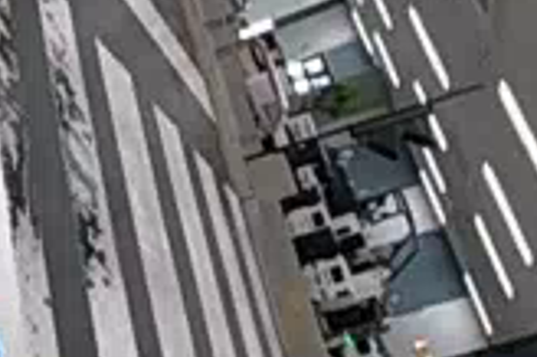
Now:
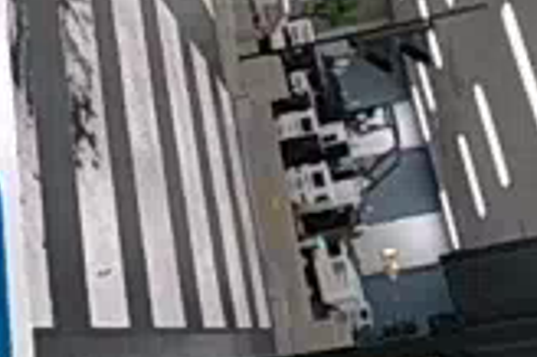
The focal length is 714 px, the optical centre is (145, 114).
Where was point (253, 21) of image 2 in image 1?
[254, 121]
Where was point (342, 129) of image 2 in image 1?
[354, 220]
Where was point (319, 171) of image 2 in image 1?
[336, 266]
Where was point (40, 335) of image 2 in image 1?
out of view
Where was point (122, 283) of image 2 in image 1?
out of view
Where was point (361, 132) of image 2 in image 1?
[374, 221]
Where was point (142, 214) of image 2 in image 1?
[160, 330]
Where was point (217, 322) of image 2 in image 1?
out of view
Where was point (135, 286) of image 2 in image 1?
out of view
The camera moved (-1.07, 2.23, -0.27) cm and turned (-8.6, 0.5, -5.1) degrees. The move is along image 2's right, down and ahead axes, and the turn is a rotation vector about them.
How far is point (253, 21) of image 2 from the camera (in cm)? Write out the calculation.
In image 1: (254, 121)
Lens distortion: small
Without the rotation = (254, 121) rotated by (8.6, -0.5, 5.1) degrees = (252, 23)
Parallax in y = 23 − 21 = 2 px, too small to triangulate
Depth by eye ≈ 798.7 cm
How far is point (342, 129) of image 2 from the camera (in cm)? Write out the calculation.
In image 1: (354, 220)
Lens distortion: small
Without the rotation = (354, 220) rotated by (8.6, -0.5, 5.1) degrees = (339, 130)
Parallax in x = 339 − 342 = -3 px, too small to triangulate
Depth by eye ≈ 1018.2 cm
